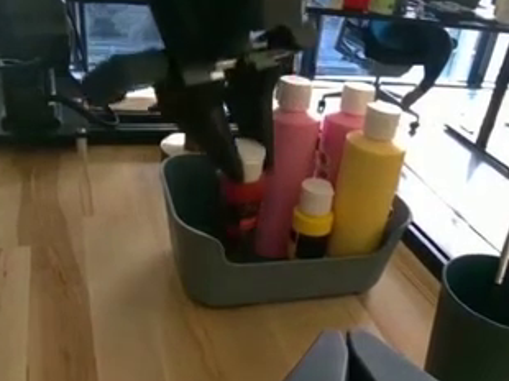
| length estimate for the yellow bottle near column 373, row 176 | 0.128 meters. |
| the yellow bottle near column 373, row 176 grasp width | 0.048 meters. |
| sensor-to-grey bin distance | 0.416 meters. |
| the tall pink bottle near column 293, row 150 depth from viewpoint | 0.438 meters. |
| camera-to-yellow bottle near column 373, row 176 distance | 0.423 meters. |
